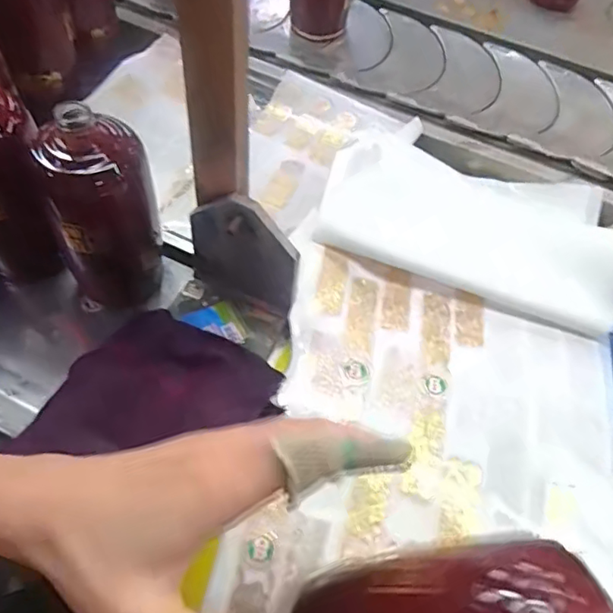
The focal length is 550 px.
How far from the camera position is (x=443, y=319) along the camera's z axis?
0.517 m

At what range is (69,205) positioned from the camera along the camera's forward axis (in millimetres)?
410

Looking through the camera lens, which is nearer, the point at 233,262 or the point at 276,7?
the point at 233,262

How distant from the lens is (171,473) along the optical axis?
262 mm

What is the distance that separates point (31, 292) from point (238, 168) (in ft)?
0.828

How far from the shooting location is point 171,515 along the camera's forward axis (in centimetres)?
25.0

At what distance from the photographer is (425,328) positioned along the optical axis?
0.511 m

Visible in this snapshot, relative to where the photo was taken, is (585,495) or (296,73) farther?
(296,73)

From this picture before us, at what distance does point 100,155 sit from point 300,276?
202 millimetres

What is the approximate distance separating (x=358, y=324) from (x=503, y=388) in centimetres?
13.7

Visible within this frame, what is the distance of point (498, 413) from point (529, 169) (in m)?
0.298

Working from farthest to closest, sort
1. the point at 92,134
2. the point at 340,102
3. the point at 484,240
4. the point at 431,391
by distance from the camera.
the point at 340,102 > the point at 484,240 > the point at 431,391 > the point at 92,134

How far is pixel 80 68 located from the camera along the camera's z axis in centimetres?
75.1

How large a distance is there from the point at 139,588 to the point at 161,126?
0.481m

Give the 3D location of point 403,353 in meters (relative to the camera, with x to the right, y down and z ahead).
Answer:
(0.088, 0.041, 0.497)

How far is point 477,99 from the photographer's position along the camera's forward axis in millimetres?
668

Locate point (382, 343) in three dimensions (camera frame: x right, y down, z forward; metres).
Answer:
(0.069, 0.032, 0.500)

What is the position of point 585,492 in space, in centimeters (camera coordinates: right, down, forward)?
(21.9, 14.4, 43.9)

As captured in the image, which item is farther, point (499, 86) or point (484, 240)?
point (499, 86)

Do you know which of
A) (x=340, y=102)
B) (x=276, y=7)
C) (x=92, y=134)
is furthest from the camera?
(x=276, y=7)

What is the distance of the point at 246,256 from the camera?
1.519 feet

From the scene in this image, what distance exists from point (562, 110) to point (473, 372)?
15.42 inches

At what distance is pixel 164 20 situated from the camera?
71.9cm
